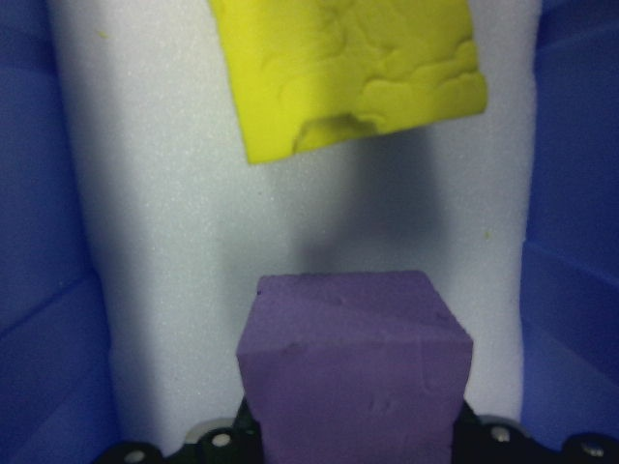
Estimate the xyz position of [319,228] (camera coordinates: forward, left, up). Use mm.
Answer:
(195, -3, 2)

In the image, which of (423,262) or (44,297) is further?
(423,262)

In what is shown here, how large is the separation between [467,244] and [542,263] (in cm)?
3.0

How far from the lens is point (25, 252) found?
0.492ft

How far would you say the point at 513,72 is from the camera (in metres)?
0.18

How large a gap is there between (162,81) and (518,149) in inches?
5.85

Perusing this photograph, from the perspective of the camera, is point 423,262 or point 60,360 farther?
point 423,262

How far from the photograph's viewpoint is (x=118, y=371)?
0.21m

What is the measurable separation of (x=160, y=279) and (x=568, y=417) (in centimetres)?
17.6

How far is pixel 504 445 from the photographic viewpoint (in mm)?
106

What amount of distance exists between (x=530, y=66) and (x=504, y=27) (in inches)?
0.74

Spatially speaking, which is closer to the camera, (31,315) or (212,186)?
(31,315)

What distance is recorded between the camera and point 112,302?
20.0cm

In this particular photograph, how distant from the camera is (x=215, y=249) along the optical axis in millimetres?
197

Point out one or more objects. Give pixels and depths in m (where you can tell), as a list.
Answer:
- purple block (353,357): 0.122 m
- yellow block (349,72)

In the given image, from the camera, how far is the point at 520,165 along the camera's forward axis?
0.617ft

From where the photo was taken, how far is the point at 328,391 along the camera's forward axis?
0.12 meters

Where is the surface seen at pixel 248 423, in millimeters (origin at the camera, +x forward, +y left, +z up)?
(119, 17, -51)
